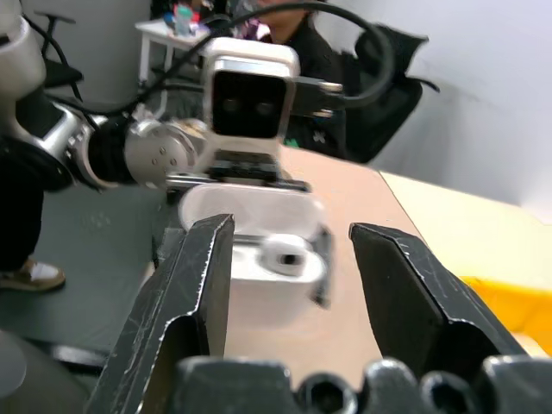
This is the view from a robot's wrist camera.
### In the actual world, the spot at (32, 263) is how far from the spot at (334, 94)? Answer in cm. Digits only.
114.1

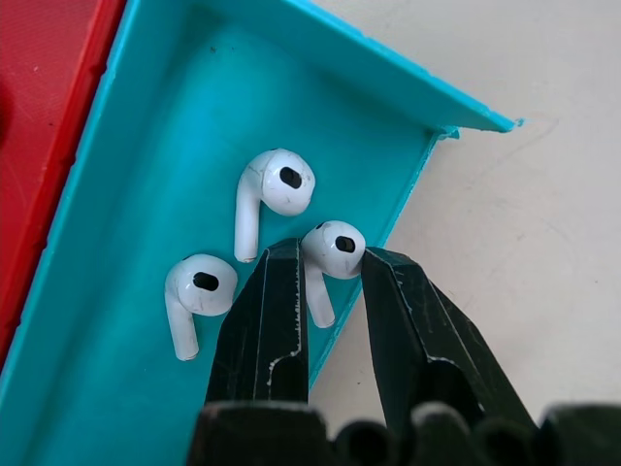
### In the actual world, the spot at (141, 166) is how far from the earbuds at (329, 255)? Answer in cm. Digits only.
5.2

